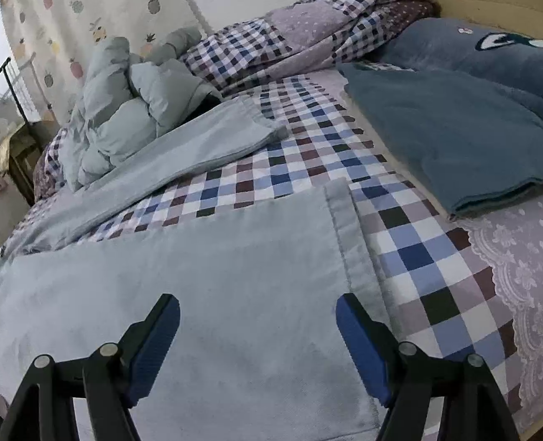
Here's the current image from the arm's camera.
Compared with pixel <286, 162>, is pixel <435, 213> closer to the camera?

yes

how far apart pixel <286, 162> and pixel <252, 356>

about 280 millimetres

Of pixel <271, 354> and pixel <96, 305>, which has the smaller depth?

pixel <271, 354>

How far do you reckon pixel <412, 198> is from pixel <96, 305>?

about 345 millimetres

Compute the depth of pixel <231, 138> in camera coordinates.

about 466 millimetres

How far back from the lens is pixel <252, 356>?

about 154 millimetres

